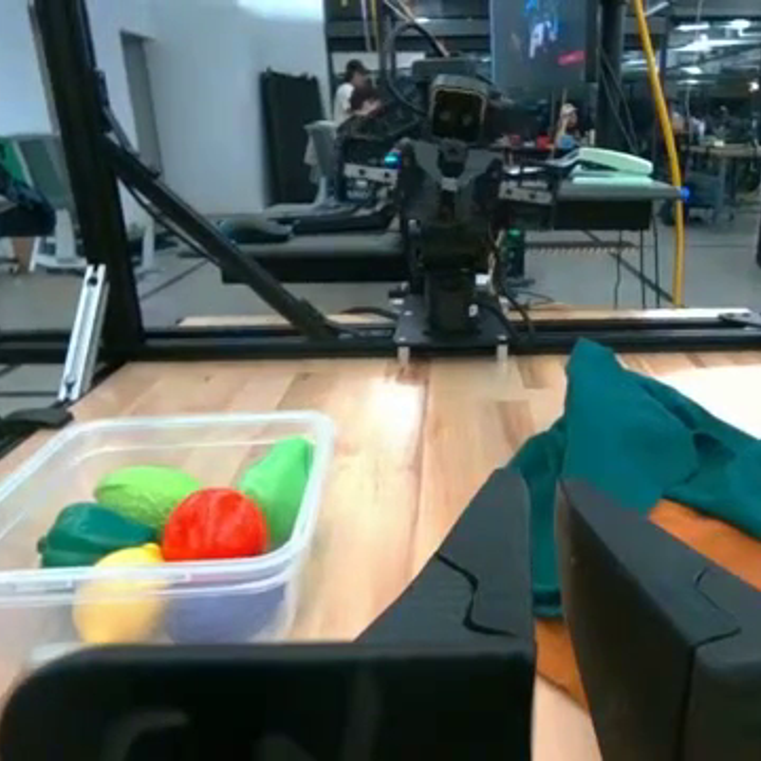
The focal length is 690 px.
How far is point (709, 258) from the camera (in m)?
4.907
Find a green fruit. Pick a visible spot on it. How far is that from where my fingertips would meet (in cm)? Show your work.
Where the fingertips would meet: pixel (531, 501), depth: about 10.9 cm
Green fruit: pixel (142, 489), depth: about 39.4 cm
Ahead = object depth - fingertip depth = 39.4 - 10.9 = 28.5 cm
Right of the fingertips: about -19.7 cm
Down from the fingertips: about 4.2 cm
Total distance = sqrt(ahead^2 + right^2 + down^2) = sqrt(28.5^2 + (-19.7)^2 + 4.2^2) = 34.9 cm
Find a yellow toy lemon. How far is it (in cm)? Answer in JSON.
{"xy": [119, 605], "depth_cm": 30.0}
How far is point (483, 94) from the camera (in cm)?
57.3
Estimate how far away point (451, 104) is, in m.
0.581
